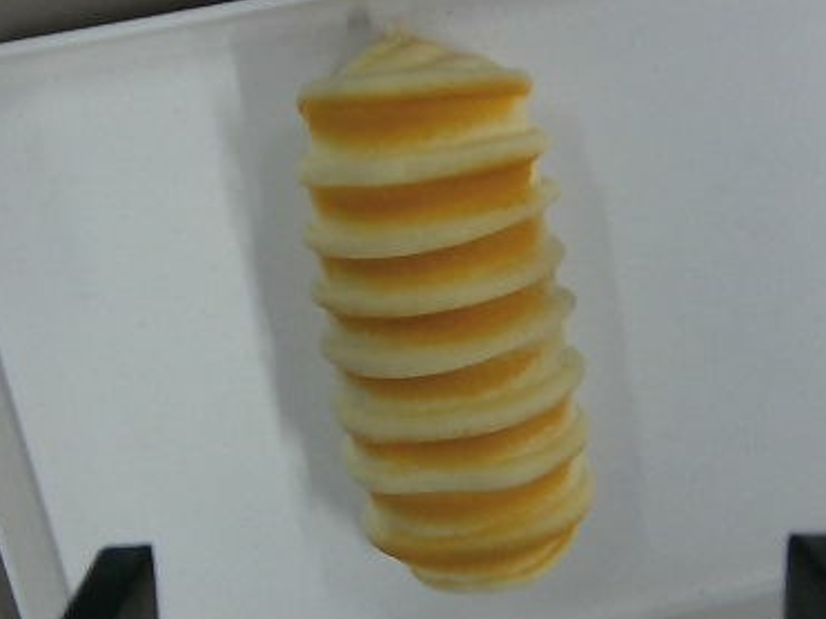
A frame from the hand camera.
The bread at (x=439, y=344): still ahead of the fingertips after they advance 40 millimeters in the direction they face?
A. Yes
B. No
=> A.
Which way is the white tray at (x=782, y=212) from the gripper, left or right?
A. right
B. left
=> A.
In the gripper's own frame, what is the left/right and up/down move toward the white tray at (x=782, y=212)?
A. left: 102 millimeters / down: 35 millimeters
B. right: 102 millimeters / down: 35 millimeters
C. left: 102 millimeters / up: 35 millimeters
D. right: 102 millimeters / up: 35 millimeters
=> D.
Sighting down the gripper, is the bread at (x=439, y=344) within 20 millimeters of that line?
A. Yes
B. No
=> A.
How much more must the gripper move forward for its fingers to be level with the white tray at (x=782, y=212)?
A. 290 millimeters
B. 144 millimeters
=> B.
